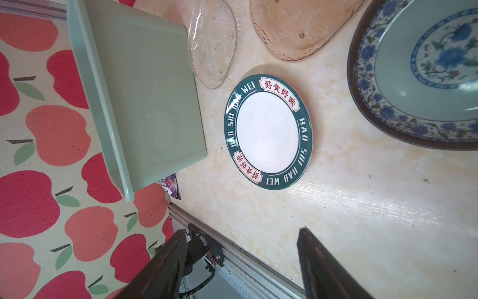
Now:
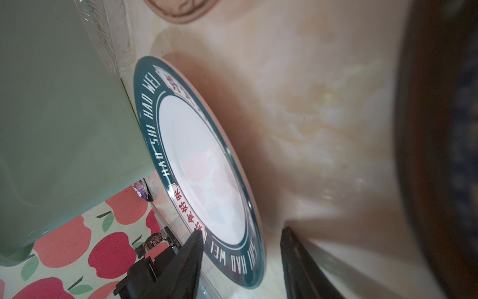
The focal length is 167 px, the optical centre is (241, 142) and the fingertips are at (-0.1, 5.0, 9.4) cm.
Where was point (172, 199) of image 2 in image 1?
[234, 162]
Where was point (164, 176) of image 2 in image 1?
[231, 146]
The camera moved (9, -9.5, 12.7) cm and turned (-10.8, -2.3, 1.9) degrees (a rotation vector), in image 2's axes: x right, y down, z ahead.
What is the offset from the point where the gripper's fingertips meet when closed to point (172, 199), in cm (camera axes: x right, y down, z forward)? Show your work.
Same point in image 1: (234, 162)
Lens distortion: small
Without the rotation = (234, 162) rotated by (10.8, 2.3, -1.9) degrees = (241, 131)
Disparity in x = 241 - 172 = 69 px
Pixels from centre = 241 - 241 = 0 px
Depth = (focal length × move right - pixels from centre × move ahead) / disparity = (167 × 9 - 0 × 12.7) / 69 = (1503 - 0) / 69 = 1503 / 69 = 21.8 cm
Right of the camera ≈ -9.0 cm
Down from the camera ≈ 7.0 cm
Offset = (right, down, depth) - fingertips = (-9.0, 7.0, 21.8) - (-0.1, 5.0, 9.4) = (-8.9, 2.0, 12.4) cm
Between the fingers? no
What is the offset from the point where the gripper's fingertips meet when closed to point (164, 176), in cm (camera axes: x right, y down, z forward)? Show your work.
Same point in image 1: (231, 146)
Lens distortion: small
Without the rotation = (231, 146) rotated by (10.8, 2.3, -1.9) degrees = (237, 115)
Disparity in x = 237 - 164 = 73 px
Pixels from centre = 237 - 241 = -4 px
Depth = (focal length × move right - pixels from centre × move ahead) / disparity = (167 × 9 - (-4) × 12.7) / 73 = (1503 - (-50.8)) / 73 = 1553.8 / 73 = 21.3 cm
Right of the camera ≈ -9.8 cm
Down from the camera ≈ 4.0 cm
Offset = (right, down, depth) - fingertips = (-9.8, 4.0, 21.3) - (-0.1, 5.0, 9.4) = (-9.7, -1.0, 11.9) cm
Between the fingers? no
